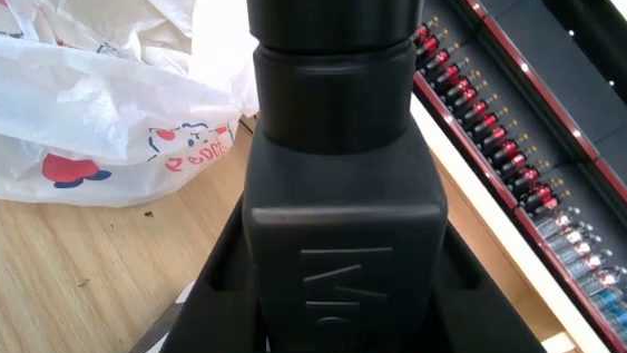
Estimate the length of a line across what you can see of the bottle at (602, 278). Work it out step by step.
Physical span ≈ 18.0 cm
Opposite edges: (583, 289), (624, 268)
Span in the image = sqrt((624 - 583)^2 + (289 - 268)^2) = 46 px
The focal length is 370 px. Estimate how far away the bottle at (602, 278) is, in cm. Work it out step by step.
Depth = focal length * physical span / span in the image = 370 * 18.0 / 46 = 144.8 cm
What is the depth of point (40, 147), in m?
0.153
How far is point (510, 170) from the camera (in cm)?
154.2
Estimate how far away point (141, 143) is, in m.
0.182
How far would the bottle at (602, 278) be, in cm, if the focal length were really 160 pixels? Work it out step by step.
Depth = focal length * physical span / span in the image = 160 * 18.0 / 46 = 62.6 cm
